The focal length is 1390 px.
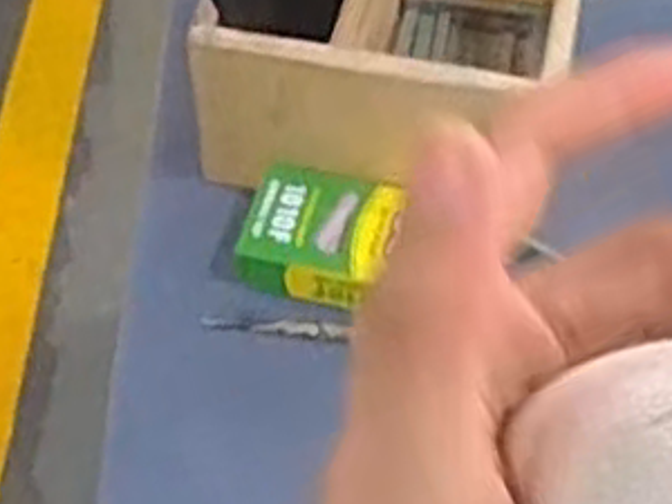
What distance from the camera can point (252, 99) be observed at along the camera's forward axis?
80.6cm

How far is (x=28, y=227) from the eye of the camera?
5.933 ft

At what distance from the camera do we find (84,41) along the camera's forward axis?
6.577 feet

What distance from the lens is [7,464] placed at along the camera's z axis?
5.317ft

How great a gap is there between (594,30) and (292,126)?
272 mm

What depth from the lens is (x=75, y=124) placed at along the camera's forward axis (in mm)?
1923

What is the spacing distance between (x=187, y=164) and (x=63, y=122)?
1.05 meters

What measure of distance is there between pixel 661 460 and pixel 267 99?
0.62 metres

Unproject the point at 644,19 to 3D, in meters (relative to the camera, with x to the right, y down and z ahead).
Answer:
(0.217, -0.164, 0.965)

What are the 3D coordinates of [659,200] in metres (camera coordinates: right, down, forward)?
(0.220, -0.035, 0.940)

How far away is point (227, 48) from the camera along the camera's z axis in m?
0.79

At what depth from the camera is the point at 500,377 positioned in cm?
27.7

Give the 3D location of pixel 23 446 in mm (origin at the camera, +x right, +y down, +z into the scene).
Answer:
(-362, 225, 1635)

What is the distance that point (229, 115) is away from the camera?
826 mm

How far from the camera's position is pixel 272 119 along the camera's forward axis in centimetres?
81.6
